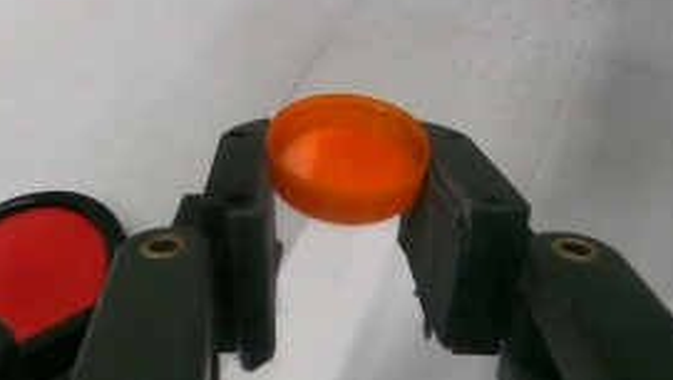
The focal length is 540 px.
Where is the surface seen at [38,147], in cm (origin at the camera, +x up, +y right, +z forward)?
(1.7, -11.6, 20.4)

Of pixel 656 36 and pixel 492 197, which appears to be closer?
pixel 492 197

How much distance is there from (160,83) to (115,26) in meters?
0.047

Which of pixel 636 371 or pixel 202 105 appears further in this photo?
pixel 202 105

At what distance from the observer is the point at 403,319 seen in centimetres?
15.5

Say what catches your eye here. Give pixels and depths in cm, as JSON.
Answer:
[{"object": "red disc", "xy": [26, 266], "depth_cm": 16.0}, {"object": "shallow orange cap", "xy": [348, 155], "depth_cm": 8.9}]

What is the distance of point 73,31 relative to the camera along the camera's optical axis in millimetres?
243

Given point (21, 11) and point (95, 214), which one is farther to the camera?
point (21, 11)

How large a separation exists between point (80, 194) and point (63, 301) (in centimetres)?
3.8

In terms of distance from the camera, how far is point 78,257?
0.527 ft

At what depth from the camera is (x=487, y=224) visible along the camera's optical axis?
0.077m

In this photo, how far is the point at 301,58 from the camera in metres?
0.220

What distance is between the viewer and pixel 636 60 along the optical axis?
20.5cm

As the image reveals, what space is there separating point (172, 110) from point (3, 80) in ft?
0.277

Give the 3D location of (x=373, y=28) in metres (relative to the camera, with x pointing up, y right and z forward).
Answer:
(0.066, 0.015, 0.226)

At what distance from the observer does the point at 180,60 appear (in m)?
0.225

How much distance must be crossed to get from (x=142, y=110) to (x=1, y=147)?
5.8cm

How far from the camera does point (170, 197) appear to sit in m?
0.186
